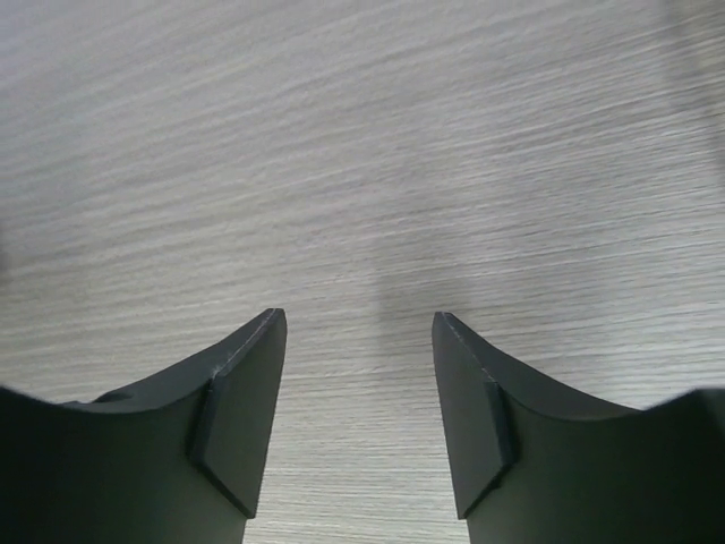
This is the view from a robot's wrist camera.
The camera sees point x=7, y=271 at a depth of 0.363 metres.
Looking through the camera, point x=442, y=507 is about 0.226 metres away.
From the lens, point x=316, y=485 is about 0.251 metres away.
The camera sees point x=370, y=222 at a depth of 0.257 metres.
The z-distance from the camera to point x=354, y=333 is 0.253 metres.
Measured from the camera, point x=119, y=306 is 0.317 metres away.
